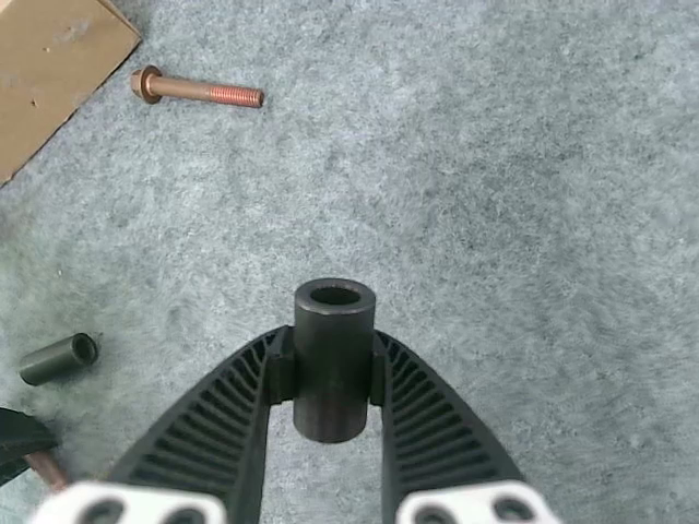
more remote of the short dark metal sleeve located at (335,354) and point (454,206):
point (454,206)
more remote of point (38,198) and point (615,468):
point (38,198)
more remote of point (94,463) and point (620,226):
point (94,463)
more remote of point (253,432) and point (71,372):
point (71,372)
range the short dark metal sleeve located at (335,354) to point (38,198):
26.1 cm
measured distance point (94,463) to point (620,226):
27.9 cm
